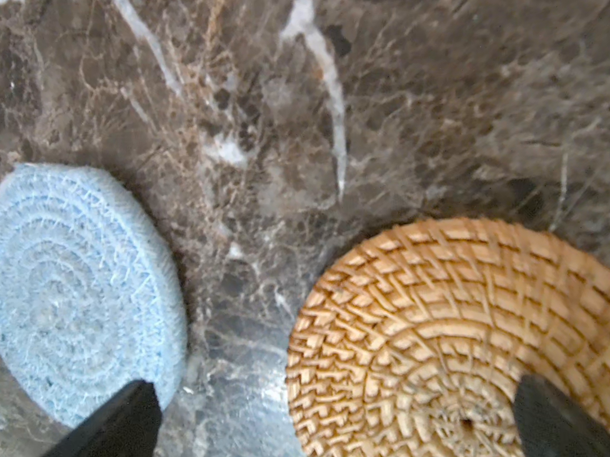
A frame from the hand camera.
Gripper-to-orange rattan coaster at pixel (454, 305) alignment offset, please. Right: 30 mm, up: 18 mm
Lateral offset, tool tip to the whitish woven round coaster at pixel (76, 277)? Left: 98 mm
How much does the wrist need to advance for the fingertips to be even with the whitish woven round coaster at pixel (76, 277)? 47 mm
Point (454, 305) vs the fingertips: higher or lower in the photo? Higher
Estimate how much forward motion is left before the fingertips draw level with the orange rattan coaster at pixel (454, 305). 12 mm
